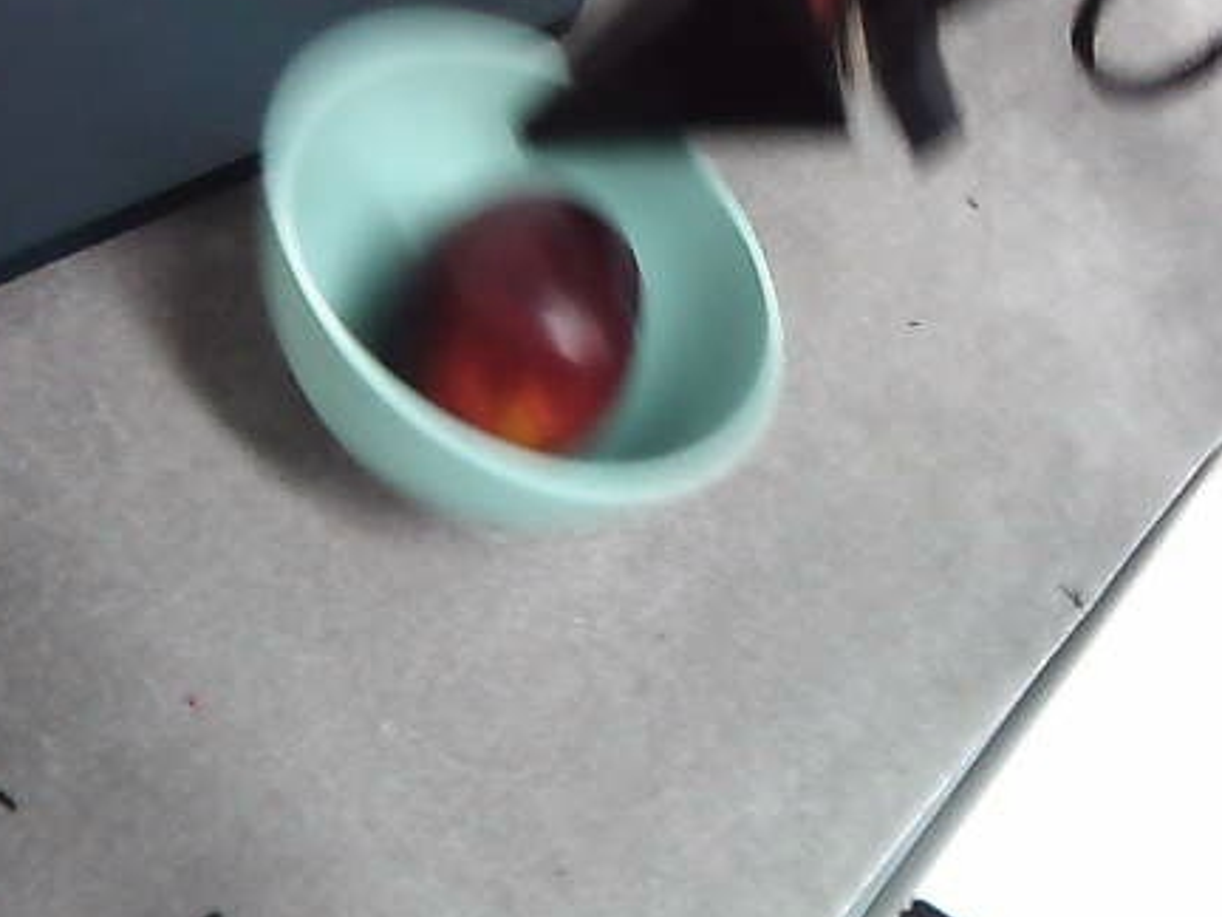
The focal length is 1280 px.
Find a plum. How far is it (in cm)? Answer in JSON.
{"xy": [521, 324], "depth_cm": 29.2}
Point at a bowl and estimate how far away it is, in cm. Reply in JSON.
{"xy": [355, 355], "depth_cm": 26.6}
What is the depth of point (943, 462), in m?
0.42
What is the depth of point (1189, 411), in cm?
47.9
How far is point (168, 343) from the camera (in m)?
0.32
